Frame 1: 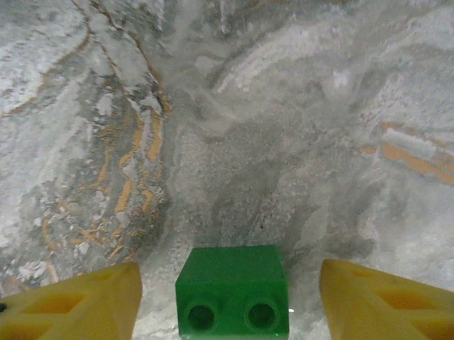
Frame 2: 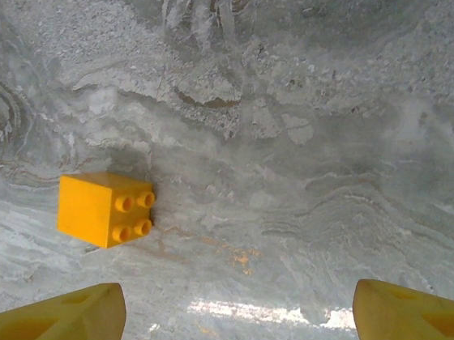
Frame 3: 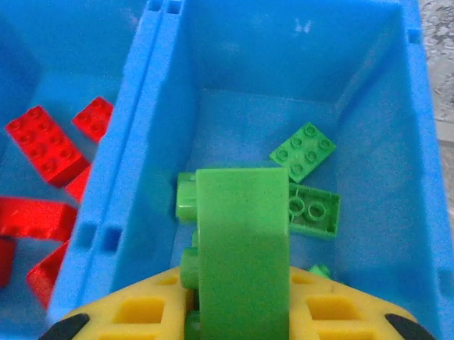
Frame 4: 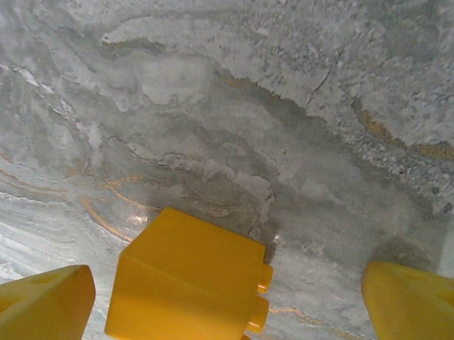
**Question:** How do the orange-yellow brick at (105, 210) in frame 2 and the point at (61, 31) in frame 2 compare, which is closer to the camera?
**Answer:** The orange-yellow brick at (105, 210) in frame 2 is nearer.

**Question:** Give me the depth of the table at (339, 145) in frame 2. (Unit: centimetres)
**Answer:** 14 cm, roughly.

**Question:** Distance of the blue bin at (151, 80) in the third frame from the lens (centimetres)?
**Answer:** About 16 cm from the camera.

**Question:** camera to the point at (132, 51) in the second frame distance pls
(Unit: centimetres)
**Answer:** It's about 19 cm away.

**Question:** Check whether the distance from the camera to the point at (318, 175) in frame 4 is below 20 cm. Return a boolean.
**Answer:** true

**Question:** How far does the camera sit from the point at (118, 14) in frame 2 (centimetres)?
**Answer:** It's about 19 cm away.

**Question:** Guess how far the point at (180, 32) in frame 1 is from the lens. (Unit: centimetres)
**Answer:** It's 10 cm away.

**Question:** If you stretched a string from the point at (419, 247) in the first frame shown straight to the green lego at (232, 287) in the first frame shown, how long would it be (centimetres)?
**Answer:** roughly 7 cm

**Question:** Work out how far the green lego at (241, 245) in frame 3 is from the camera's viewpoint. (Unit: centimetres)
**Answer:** It's about 6 cm away.

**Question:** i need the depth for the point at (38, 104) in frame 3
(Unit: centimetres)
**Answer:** About 27 cm from the camera.

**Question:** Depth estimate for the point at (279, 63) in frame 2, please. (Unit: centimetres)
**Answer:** The depth is 15 cm.

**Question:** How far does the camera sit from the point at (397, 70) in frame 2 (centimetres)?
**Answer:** Its depth is about 13 cm.

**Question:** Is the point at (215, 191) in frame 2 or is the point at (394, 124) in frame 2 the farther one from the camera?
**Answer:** It would be the point at (215, 191) in frame 2.

